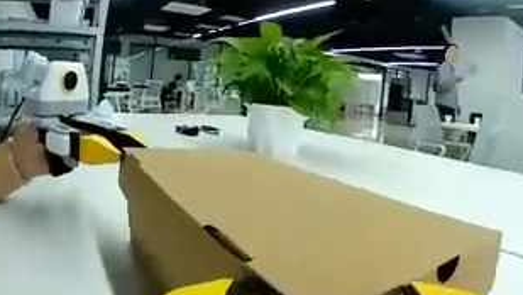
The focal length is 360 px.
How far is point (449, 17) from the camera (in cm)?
507.4
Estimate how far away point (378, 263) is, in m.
0.139
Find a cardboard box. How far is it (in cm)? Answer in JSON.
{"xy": [325, 253], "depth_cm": 14.5}
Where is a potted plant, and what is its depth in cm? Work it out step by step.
Location: (285, 77)
Opposite edges: (244, 103), (340, 59)
Span in pixels = sqrt((340 - 244)^2 + (103 - 59)^2) = 106 px
Actual span: about 25.9 cm
Distance = focal length * actual span / span in pixels = 360 * 25.9 / 106 = 88.0 cm
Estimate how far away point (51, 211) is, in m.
0.358
